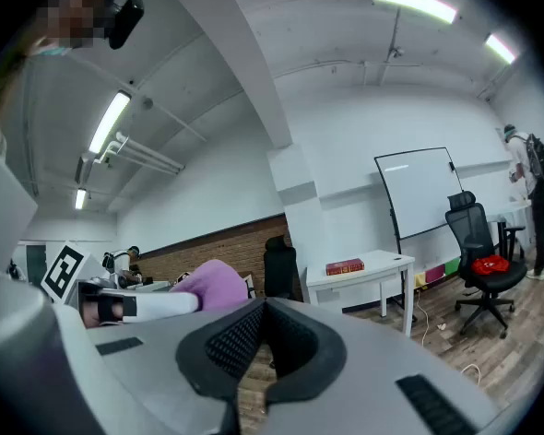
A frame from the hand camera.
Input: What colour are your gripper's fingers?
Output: Your gripper's fingers are black.
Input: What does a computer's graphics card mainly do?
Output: It processes and produces the images shown on a display.
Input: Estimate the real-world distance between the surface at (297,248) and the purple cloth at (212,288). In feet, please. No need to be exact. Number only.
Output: 5
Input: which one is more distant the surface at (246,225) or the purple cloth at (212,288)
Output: surface at (246,225)
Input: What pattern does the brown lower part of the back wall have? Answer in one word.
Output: Brick
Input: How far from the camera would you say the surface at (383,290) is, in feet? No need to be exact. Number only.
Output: 4
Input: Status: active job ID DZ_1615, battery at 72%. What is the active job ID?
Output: It is DZ_1615.
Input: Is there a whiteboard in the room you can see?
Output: Yes, there is a whiteboard near the wall.
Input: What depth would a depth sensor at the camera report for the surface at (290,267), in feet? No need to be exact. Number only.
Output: 4
